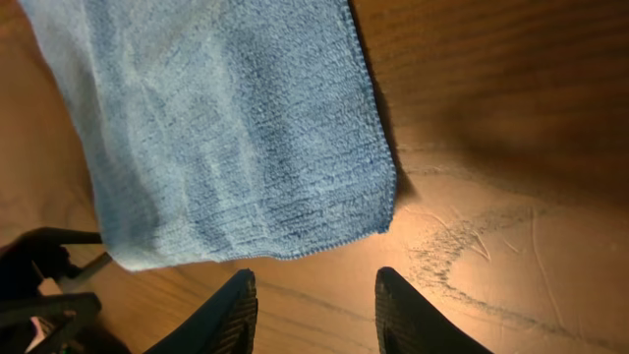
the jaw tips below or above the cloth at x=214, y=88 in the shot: below
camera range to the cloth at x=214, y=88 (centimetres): 18
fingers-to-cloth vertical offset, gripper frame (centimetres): up: 4
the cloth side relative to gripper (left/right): left
